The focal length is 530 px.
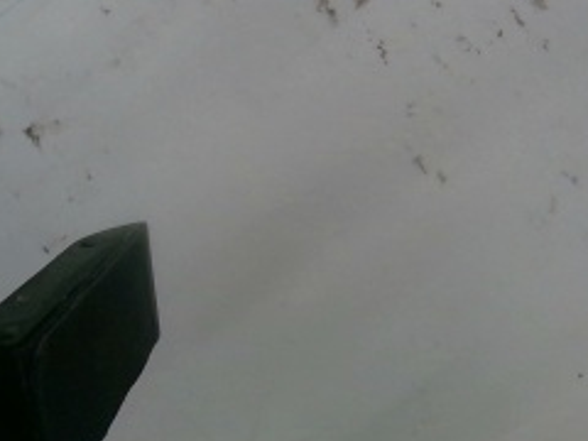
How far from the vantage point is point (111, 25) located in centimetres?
19.6

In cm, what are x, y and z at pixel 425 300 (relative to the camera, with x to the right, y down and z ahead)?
(5.1, 3.1, 20.5)

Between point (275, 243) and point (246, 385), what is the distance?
5.7 centimetres

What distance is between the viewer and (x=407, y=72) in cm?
19.8

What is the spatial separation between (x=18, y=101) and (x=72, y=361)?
160 mm

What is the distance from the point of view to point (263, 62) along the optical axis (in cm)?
19.7

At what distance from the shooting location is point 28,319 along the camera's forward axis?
0.215ft

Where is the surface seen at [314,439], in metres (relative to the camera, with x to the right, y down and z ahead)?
(0.008, 0.086, 0.210)

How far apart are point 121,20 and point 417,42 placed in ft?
0.359

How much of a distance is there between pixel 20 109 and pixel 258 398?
14.0 centimetres

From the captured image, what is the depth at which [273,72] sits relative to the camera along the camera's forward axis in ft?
0.648

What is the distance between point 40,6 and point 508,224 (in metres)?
0.192

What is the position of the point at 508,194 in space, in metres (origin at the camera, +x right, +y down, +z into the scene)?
(0.083, -0.010, 0.202)

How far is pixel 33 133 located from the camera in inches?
7.85

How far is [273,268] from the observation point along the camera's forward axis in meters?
0.204

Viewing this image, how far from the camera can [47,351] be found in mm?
64

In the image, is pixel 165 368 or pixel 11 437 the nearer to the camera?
pixel 11 437

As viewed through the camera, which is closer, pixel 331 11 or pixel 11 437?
pixel 11 437

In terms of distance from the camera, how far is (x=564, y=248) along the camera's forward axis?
8.02 inches

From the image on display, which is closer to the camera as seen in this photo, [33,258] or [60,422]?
[60,422]

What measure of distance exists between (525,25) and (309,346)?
14.8 cm
